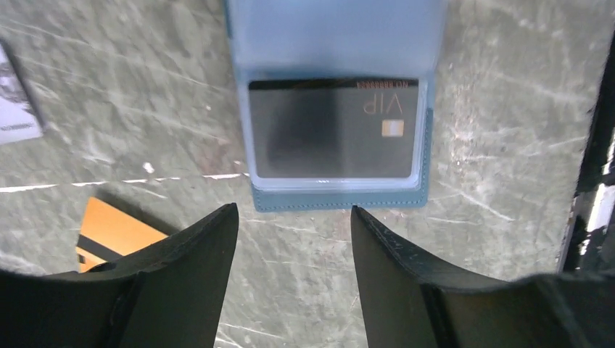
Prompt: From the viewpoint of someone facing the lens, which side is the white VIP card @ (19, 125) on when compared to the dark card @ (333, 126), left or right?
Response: right

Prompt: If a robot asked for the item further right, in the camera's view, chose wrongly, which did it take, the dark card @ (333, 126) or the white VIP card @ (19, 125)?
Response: the white VIP card

